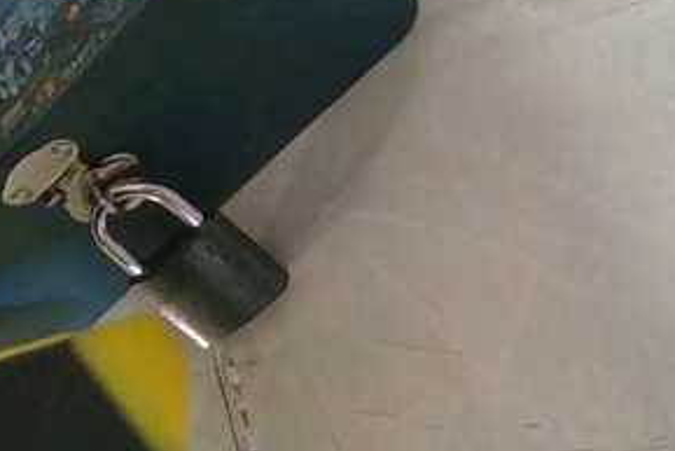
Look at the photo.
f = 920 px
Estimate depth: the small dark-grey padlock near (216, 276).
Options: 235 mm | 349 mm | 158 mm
235 mm

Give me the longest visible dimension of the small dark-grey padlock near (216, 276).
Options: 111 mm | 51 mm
51 mm

